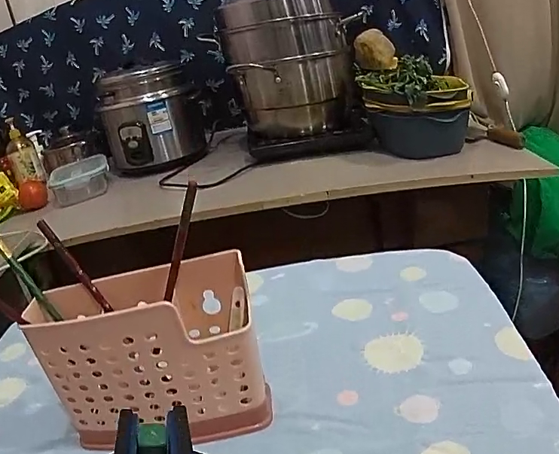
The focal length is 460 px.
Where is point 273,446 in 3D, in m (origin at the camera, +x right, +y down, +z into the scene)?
(0.002, 0.179, 0.357)

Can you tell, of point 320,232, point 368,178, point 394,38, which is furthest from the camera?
point 394,38

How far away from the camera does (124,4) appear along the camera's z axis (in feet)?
3.855

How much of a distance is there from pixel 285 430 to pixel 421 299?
0.788 ft

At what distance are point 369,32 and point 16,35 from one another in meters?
0.998

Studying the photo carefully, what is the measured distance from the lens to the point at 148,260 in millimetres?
969

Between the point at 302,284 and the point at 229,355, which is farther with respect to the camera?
the point at 302,284

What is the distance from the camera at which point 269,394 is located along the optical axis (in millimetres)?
412

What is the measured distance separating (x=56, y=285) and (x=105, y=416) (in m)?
0.711

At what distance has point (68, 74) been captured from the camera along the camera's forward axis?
4.111 ft

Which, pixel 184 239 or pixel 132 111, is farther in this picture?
pixel 132 111

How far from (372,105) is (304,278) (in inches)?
18.46

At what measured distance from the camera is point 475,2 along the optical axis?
1075 millimetres

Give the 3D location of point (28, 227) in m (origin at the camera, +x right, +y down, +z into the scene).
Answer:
(-0.550, -0.014, 0.930)

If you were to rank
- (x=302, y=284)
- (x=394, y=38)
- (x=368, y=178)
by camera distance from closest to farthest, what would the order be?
(x=302, y=284), (x=368, y=178), (x=394, y=38)

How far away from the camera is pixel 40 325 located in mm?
319

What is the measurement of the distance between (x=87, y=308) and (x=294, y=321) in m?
0.238

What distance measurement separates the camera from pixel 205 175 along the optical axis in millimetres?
1009

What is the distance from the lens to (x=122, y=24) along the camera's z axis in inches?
47.23

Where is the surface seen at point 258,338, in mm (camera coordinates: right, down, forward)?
(-21, 121, 503)

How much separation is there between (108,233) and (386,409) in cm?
61.7

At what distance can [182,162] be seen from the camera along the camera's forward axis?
3.644 ft

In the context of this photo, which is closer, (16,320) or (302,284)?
(16,320)
